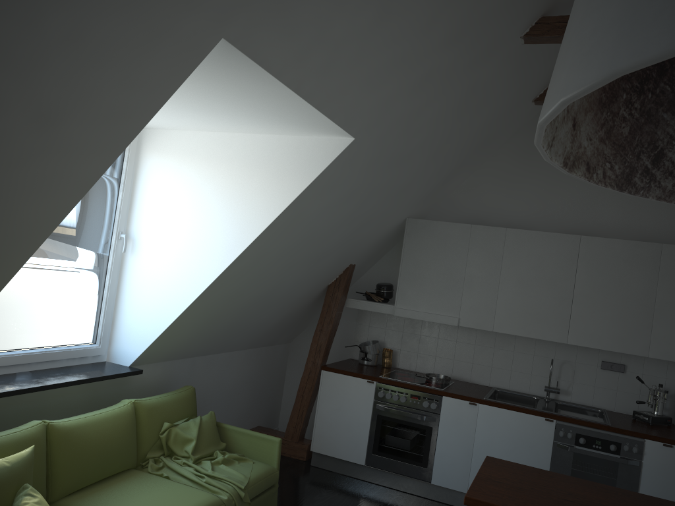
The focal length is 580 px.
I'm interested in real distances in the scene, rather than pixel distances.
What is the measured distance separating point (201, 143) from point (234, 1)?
6.28 feet

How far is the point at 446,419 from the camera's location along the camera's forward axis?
15.9 ft

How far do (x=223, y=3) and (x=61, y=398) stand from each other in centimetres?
256

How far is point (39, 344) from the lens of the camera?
22756 millimetres

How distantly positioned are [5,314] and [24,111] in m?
23.3

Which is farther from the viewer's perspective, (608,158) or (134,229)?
(134,229)

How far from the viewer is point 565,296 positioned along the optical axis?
15.9 feet

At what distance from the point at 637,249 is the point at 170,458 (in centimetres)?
383

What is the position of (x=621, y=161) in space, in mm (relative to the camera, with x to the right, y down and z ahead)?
(359, -116, 740)

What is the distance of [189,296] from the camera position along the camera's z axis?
3818 mm

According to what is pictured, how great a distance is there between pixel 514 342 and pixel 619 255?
4.07ft

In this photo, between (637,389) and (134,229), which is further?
(637,389)

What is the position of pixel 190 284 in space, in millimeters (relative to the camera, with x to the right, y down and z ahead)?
(-959, 205, 3821)

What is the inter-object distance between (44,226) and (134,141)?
182 cm

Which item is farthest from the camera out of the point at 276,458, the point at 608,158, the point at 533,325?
the point at 533,325

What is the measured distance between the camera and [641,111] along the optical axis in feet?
2.43

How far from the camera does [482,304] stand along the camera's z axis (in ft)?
16.7

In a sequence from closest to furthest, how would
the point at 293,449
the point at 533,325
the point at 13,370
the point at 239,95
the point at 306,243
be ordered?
the point at 239,95 < the point at 13,370 < the point at 306,243 < the point at 533,325 < the point at 293,449

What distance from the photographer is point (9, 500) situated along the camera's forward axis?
248 centimetres

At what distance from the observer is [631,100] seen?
0.73 metres

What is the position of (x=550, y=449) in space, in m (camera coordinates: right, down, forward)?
(1.65, 1.53, 4.54)

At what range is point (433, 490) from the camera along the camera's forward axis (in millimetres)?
4891

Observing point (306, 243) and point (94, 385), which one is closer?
point (94, 385)
